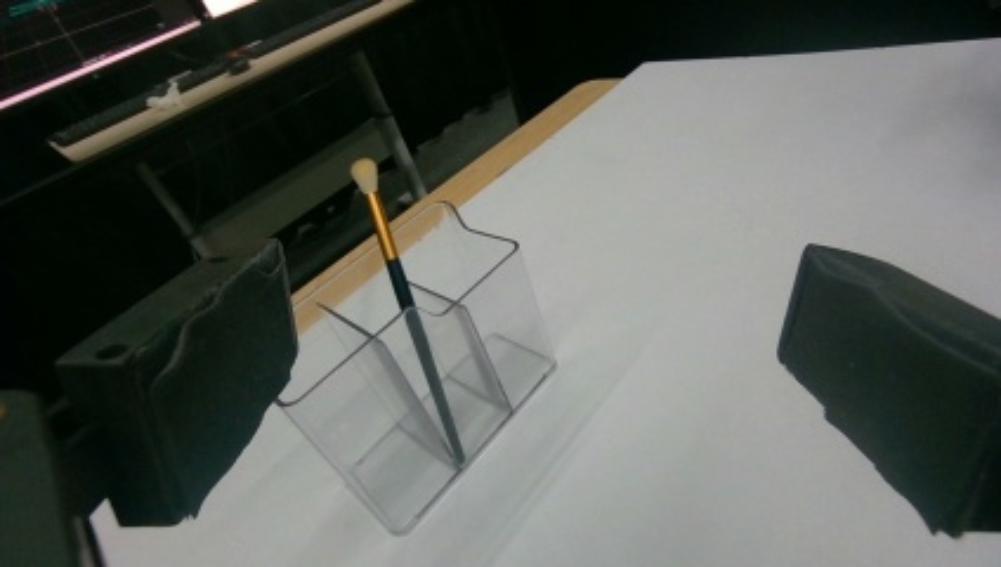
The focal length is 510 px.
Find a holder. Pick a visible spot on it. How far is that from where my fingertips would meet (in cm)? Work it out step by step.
Where the fingertips would meet: at (523, 261), depth ≈ 10.8 cm
Holder: at (360, 400), depth ≈ 20.4 cm
Forward = object depth - fingertip depth = 20.4 - 10.8 = 9.6 cm
Right of the fingertips ≈ -6.1 cm
Down from the fingertips ≈ 5.1 cm
Straight-line distance = √(forward² + right² + down²) = √(9.6² + (-6.1)² + 5.1²) = 12.5 cm
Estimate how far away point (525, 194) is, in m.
0.47
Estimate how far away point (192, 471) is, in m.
0.07
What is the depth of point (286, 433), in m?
0.32
